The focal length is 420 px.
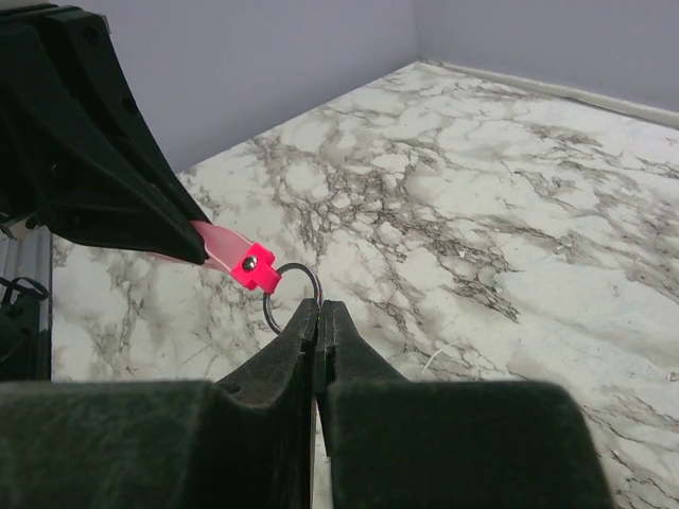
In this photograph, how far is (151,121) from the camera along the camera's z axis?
665mm

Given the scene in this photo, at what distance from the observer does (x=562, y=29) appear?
0.572m

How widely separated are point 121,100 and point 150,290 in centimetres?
31.8

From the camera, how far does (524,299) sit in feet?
1.137

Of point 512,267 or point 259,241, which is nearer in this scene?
point 512,267

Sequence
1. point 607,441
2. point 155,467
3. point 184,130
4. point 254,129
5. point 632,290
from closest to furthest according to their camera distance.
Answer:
point 155,467, point 607,441, point 632,290, point 184,130, point 254,129

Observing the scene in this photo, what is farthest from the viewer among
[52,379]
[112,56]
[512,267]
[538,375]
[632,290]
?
[52,379]

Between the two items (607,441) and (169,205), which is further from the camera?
(607,441)

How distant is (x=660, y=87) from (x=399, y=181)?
1.106 feet

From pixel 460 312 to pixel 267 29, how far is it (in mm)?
585

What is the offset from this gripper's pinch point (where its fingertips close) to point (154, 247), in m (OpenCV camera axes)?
(-0.089, -0.023, 0.065)

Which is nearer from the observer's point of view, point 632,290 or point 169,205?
point 169,205

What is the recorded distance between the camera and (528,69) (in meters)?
0.651

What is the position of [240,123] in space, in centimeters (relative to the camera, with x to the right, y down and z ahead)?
(-17.9, -23.5, 73.8)

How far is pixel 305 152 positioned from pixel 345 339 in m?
0.561

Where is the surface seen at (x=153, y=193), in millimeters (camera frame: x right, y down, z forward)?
(-90, -30, 199)

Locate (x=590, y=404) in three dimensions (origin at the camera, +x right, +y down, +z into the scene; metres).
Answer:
(0.165, 0.098, 0.274)

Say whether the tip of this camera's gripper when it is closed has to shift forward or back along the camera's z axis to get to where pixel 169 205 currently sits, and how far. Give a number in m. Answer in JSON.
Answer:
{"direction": "forward", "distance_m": 0.053}

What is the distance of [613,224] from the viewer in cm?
38.5

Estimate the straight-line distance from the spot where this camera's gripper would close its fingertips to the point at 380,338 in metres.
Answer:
0.214

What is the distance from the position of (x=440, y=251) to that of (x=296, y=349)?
33.3 centimetres

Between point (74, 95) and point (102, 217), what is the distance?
0.059 m

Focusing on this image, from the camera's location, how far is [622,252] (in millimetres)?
358

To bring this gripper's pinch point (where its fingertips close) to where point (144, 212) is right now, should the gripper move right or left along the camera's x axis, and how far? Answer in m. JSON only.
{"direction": "left", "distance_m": 0.088}

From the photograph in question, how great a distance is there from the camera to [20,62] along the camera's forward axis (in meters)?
0.165

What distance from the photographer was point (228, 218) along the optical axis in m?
0.545

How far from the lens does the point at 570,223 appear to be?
0.399 meters
